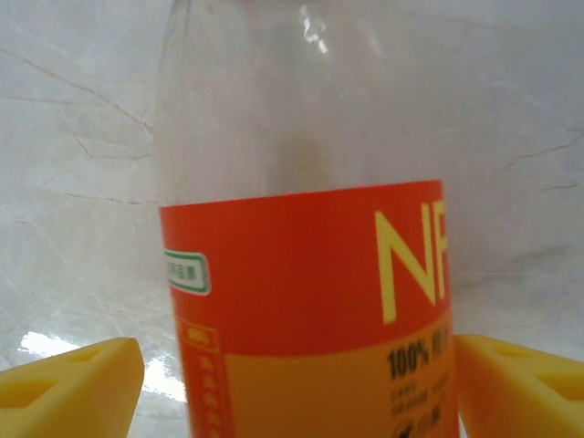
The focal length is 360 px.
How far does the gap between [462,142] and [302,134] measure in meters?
0.04

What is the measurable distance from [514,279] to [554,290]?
0.039 feet

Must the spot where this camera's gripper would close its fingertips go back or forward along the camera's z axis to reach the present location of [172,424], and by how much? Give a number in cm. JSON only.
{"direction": "forward", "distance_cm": 3.1}

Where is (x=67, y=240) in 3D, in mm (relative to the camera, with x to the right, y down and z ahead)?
(-72, 7, 117)

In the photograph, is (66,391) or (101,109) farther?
(101,109)

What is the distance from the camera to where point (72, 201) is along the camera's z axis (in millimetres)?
115

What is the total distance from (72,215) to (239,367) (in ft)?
0.28

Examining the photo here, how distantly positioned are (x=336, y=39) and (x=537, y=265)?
8.7 centimetres

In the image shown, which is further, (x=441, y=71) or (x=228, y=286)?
(x=441, y=71)

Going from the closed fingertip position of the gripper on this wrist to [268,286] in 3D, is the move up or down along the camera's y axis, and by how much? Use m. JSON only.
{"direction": "up", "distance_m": 0.024}

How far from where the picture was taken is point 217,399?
0.06 metres

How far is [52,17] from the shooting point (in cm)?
10.7

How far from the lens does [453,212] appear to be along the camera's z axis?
0.339 feet

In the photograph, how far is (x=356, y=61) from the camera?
100mm

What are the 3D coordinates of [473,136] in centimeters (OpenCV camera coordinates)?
(5.2, -2.3, 10.0)

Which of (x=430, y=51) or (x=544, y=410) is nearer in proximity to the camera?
(x=544, y=410)

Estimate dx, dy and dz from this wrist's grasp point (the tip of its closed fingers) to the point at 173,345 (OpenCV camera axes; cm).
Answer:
(-3.9, 0.6, 2.6)

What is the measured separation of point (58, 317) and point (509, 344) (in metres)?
0.14

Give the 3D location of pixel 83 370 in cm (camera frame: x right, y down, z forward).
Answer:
(-4.2, 3.1, 7.3)

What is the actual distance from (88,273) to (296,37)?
9.9cm

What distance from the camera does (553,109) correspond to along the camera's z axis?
0.317ft

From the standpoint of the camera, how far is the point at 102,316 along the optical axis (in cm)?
12.0

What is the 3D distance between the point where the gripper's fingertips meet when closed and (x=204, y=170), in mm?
59

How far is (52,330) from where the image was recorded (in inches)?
4.83

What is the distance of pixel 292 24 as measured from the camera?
100 millimetres
